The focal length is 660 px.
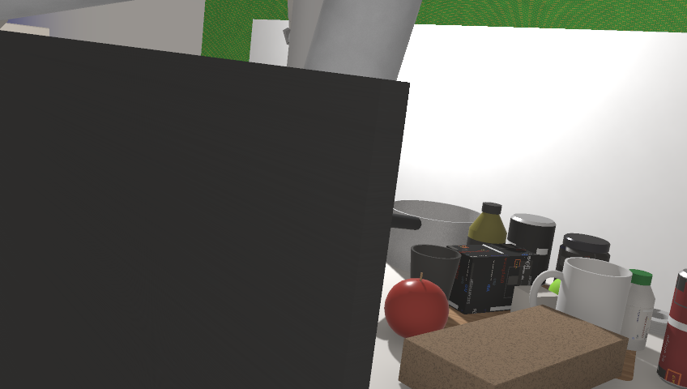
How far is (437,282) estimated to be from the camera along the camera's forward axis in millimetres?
884

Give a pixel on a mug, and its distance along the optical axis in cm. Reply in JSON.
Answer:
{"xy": [590, 291], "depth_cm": 82.3}

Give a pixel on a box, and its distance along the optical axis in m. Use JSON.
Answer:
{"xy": [490, 276], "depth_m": 0.938}

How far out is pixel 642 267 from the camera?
4.463 feet

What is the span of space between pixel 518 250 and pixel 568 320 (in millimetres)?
190

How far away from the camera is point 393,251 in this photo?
1.12 meters

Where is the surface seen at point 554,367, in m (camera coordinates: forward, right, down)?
(0.674, 0.214, 0.175)

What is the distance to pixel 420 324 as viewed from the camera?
787 millimetres

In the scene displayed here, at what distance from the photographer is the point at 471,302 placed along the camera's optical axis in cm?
93.1

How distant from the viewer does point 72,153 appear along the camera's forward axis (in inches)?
28.71

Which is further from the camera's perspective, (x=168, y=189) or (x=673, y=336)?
(x=673, y=336)

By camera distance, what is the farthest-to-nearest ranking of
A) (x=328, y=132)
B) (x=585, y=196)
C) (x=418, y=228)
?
(x=585, y=196), (x=418, y=228), (x=328, y=132)

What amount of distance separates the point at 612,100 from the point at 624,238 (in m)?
0.29

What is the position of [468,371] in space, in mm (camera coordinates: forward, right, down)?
(632, 119, 168)

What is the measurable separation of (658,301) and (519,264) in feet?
1.79

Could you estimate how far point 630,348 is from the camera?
2.859ft

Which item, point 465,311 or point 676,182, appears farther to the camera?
point 676,182

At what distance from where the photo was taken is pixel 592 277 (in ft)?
2.69

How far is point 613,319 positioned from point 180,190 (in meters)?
0.58

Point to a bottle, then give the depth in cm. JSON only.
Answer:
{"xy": [638, 310], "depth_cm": 86.2}
